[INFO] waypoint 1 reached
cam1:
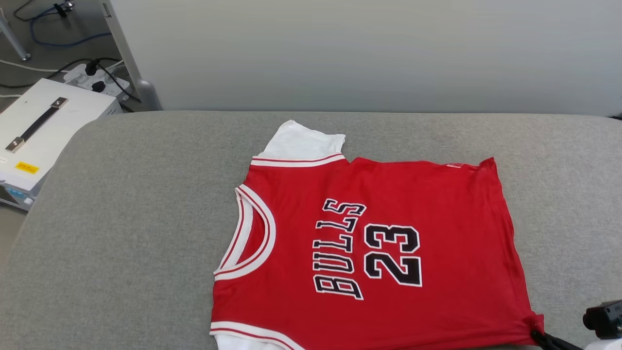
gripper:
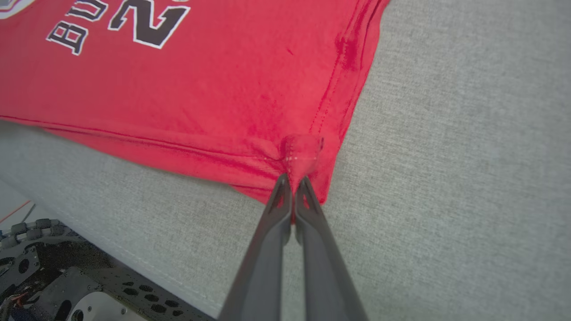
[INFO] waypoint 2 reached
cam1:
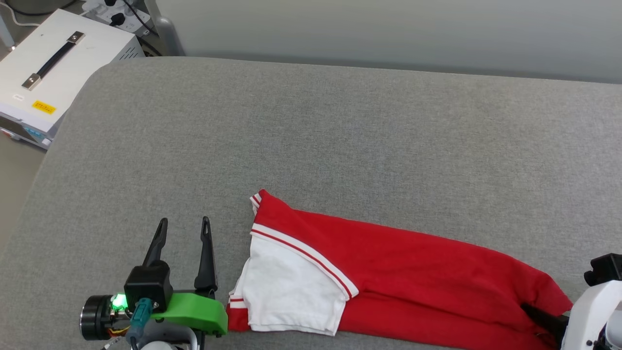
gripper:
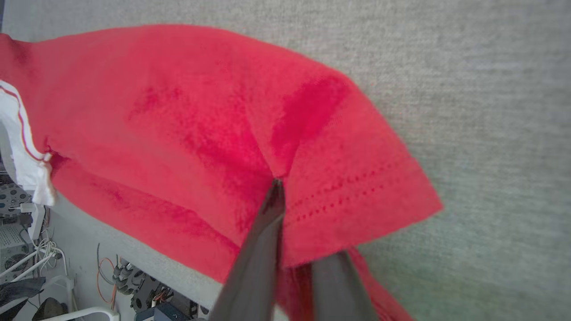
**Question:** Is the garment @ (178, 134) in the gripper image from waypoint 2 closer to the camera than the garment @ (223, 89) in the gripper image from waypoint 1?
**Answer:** Yes

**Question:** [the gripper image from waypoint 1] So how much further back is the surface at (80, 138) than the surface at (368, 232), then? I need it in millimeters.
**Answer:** Approximately 47mm

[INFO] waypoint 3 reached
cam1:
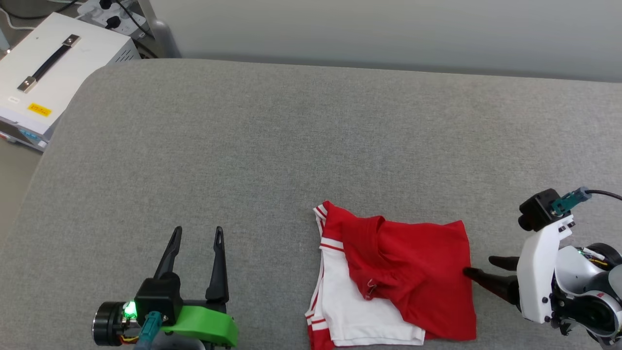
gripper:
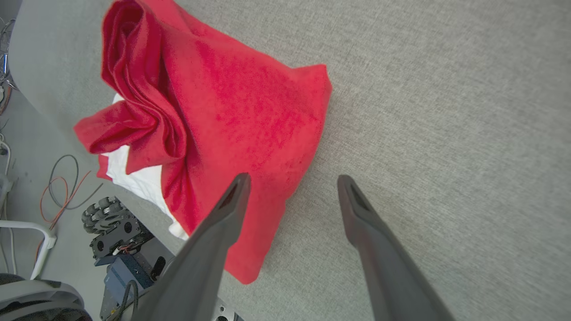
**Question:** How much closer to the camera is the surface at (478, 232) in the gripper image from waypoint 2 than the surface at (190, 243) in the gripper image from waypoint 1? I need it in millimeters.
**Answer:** 68mm

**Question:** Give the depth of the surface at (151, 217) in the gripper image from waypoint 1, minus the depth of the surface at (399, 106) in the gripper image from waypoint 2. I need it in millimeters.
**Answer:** 72mm

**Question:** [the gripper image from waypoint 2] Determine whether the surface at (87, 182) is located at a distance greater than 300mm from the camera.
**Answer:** No

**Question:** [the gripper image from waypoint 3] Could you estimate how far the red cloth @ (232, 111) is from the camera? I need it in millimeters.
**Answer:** Approximately 144mm

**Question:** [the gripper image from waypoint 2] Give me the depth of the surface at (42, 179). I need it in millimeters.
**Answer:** Approximately 188mm

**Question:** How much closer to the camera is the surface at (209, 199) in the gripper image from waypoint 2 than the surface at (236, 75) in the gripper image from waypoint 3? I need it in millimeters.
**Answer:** 32mm

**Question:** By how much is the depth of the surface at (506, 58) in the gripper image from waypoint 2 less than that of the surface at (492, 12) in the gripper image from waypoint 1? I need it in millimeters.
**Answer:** 79mm

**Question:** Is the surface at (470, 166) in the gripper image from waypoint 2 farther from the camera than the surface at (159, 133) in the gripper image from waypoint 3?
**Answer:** No

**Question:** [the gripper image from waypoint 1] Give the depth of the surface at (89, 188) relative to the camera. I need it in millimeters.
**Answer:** Approximately 162mm

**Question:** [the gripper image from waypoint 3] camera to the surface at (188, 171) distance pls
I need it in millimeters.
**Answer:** Approximately 166mm

